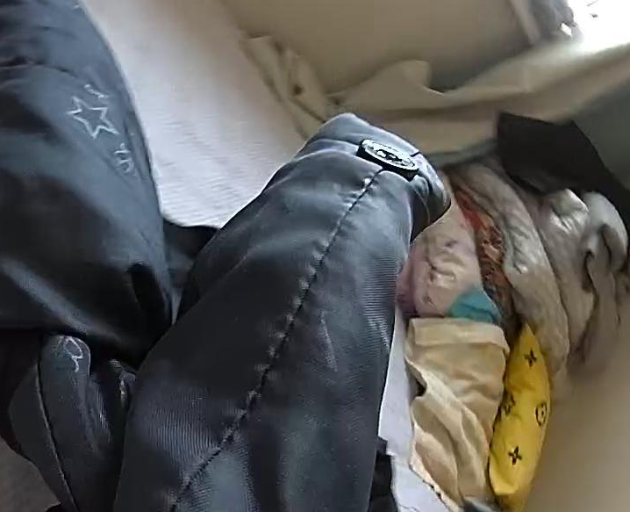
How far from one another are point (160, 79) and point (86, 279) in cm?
51.5

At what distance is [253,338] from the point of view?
3.61 inches

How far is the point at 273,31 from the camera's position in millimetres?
988

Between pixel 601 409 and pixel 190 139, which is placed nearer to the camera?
pixel 190 139

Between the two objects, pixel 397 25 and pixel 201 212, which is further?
pixel 397 25

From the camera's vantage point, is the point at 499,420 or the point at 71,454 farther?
the point at 499,420

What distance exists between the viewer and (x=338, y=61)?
1053 mm

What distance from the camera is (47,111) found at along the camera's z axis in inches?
4.79

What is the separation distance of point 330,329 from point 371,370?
1.1 centimetres

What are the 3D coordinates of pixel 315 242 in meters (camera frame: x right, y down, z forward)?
(0.000, -0.003, 0.108)

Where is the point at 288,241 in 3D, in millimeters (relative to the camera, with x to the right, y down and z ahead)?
(-5, -3, 108)

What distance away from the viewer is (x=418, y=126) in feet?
3.36

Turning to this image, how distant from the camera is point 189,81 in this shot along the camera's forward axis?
0.63 metres

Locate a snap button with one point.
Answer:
(389, 155)

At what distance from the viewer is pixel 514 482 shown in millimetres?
852

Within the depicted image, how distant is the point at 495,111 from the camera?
99.2cm

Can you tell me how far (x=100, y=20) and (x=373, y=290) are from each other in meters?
0.53

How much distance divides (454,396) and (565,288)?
1.019ft
